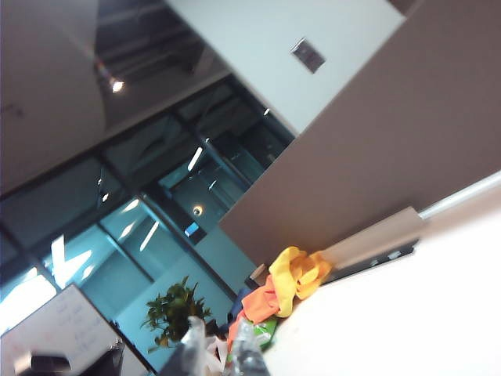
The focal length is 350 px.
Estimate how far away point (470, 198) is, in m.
0.74
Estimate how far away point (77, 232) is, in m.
4.20
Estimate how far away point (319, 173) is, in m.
0.94
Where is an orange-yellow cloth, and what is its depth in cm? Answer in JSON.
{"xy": [298, 273], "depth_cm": 109.2}
